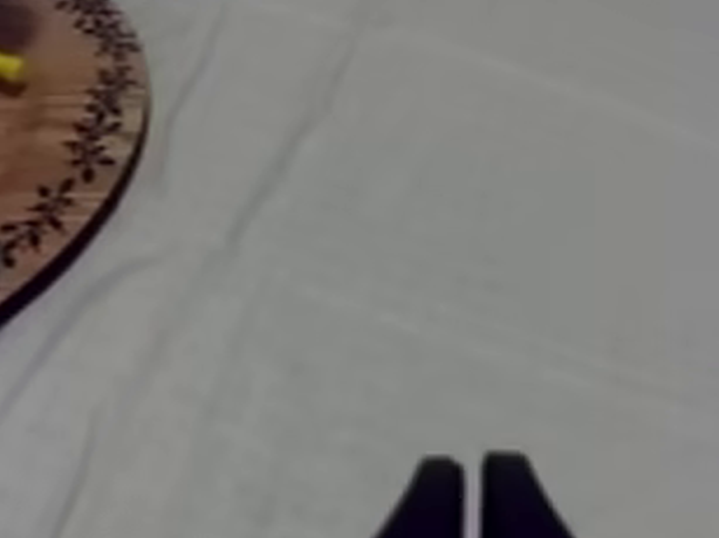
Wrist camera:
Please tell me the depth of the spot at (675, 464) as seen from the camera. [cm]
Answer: 31.2cm
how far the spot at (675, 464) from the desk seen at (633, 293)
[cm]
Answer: 8.4cm
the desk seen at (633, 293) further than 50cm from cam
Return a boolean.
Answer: false
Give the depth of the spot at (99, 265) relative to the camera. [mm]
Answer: 349mm
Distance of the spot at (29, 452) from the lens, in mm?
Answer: 291mm
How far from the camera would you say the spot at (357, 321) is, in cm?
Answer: 34.3cm
